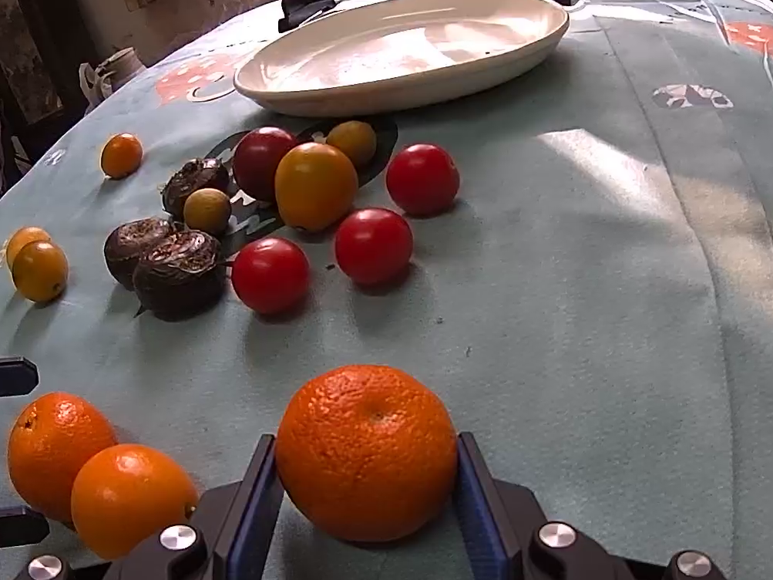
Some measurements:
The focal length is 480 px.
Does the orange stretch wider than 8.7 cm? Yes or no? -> no
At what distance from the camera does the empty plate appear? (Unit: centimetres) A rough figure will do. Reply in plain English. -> About 33 cm from the camera.
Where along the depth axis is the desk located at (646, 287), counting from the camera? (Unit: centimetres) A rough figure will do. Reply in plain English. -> Looks like 14 cm.
